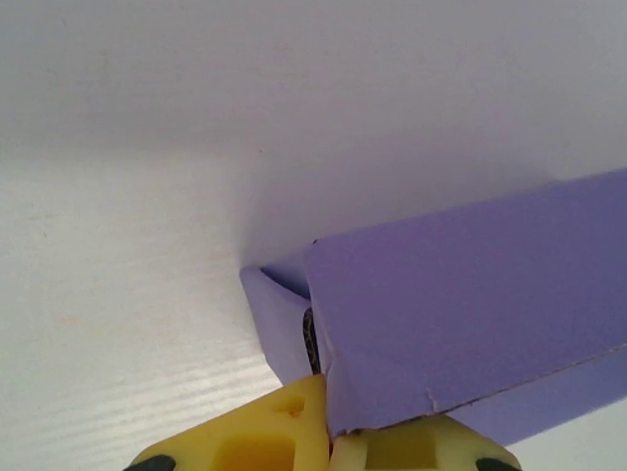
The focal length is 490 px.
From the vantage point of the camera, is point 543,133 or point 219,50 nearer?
point 219,50

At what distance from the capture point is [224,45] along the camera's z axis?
0.173 metres

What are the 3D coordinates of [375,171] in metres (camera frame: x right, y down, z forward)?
(0.025, -0.026, 0.197)

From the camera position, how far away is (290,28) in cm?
17.8

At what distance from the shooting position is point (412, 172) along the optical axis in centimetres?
20.2

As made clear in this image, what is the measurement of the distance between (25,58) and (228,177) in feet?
0.245

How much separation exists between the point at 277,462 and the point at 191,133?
0.129 m

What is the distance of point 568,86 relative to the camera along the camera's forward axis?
0.216m

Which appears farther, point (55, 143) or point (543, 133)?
point (543, 133)

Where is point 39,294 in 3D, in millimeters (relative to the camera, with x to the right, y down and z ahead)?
(-94, 20, 170)

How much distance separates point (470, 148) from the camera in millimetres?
207

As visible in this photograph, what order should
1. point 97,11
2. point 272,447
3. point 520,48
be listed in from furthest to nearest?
point 520,48, point 97,11, point 272,447

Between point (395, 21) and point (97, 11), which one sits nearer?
point (97, 11)

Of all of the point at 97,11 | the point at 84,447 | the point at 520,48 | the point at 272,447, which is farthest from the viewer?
the point at 520,48

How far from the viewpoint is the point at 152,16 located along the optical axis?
0.165 metres

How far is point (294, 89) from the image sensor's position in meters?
0.183

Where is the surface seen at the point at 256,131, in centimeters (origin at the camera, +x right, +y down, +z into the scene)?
(-2.1, -3.8, 18.1)

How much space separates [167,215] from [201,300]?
0.113 feet

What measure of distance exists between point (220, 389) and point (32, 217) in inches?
3.65

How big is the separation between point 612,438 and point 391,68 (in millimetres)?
227

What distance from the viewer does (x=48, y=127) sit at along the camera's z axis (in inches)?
6.38

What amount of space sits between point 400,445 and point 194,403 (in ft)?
0.454

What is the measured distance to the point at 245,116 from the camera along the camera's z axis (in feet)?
0.588
